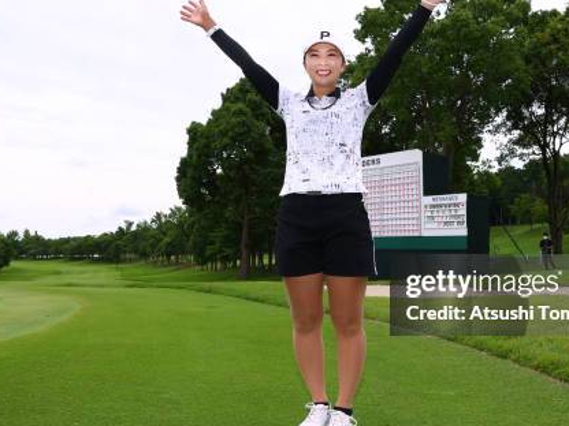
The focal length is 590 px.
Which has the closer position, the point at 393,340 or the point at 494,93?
the point at 393,340

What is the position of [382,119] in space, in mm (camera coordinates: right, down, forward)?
(5797, -5550, 34650)

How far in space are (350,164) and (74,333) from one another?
5.82 metres

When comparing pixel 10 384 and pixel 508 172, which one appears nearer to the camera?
pixel 10 384

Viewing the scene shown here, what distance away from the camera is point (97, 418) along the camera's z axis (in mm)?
3893

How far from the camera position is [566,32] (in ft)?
86.6

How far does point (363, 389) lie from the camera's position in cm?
474

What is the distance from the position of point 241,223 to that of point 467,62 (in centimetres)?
1922

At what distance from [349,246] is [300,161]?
61 cm

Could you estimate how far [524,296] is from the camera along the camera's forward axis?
803 cm

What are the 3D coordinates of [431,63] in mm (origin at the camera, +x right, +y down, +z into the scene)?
(6537, -6658, 25860)

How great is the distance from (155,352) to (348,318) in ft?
11.1

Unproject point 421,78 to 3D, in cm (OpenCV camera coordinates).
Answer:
(627, -614, 2656)

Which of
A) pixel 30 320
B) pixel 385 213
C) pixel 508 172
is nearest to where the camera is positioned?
pixel 30 320

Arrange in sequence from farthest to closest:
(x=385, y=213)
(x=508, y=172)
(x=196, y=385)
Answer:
(x=508, y=172) → (x=385, y=213) → (x=196, y=385)

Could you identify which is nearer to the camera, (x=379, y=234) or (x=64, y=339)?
(x=64, y=339)

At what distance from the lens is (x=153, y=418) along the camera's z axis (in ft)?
12.7

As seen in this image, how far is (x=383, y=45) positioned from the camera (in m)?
27.9

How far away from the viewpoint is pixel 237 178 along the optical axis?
34.8m

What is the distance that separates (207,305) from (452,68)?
60.9 feet

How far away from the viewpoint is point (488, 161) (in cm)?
3535

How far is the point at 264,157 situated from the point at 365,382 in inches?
1185

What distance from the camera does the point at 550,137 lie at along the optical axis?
2890 centimetres
